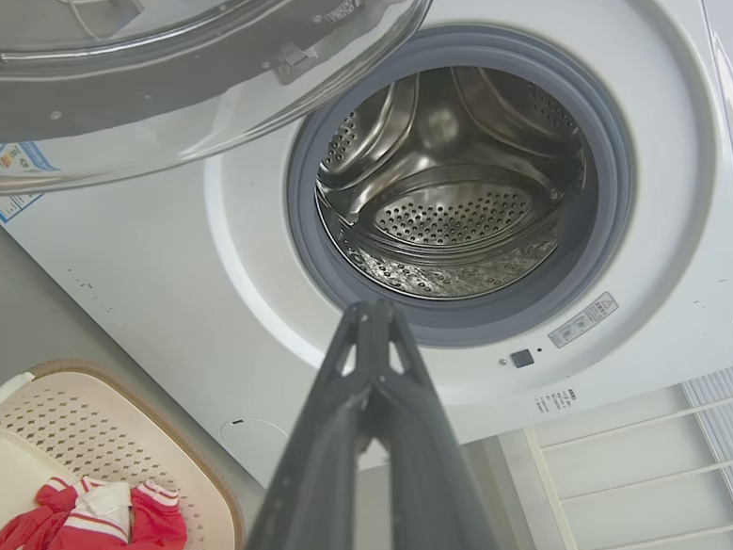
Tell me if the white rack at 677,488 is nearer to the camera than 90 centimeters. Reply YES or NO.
NO
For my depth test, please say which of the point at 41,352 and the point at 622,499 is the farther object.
The point at 622,499
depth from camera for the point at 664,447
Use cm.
173.6 centimeters
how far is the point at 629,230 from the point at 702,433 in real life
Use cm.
172.6 centimeters
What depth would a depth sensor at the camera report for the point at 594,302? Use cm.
50.3 centimeters
